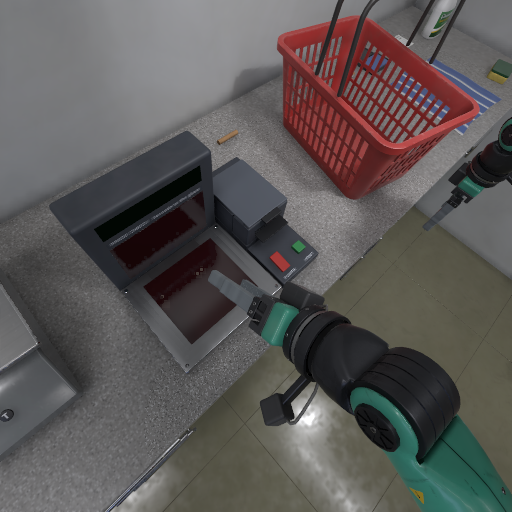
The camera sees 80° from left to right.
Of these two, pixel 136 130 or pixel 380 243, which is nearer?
pixel 136 130

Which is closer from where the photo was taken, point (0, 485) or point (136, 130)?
point (0, 485)

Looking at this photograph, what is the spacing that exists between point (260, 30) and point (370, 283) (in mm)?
1342

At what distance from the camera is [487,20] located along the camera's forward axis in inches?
48.50

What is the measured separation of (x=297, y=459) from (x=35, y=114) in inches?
58.76

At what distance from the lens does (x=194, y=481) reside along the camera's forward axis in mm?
1244

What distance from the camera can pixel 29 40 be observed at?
1.678 ft

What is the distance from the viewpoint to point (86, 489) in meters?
0.494

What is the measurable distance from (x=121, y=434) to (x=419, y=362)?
527 millimetres

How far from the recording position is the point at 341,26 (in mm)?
801

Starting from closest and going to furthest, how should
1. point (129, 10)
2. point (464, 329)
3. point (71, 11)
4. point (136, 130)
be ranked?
point (71, 11)
point (129, 10)
point (136, 130)
point (464, 329)

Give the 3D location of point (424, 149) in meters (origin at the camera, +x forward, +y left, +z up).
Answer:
(0.742, -0.413, 0.261)

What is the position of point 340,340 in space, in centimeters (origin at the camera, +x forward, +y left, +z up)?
(25.6, -7.1, -7.1)

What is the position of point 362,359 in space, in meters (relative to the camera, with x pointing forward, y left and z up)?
(0.248, -0.087, -0.085)

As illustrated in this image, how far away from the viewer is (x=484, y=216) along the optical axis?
5.621ft

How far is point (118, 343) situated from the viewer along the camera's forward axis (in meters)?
0.601

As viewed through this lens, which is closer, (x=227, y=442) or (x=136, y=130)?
(x=136, y=130)

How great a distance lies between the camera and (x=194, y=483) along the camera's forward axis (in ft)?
4.072

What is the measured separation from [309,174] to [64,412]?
0.770m

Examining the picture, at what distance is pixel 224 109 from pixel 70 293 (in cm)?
67.8

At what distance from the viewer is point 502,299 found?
175.3cm

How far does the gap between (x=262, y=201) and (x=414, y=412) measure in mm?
509

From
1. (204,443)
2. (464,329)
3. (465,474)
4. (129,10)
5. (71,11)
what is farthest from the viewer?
(464,329)
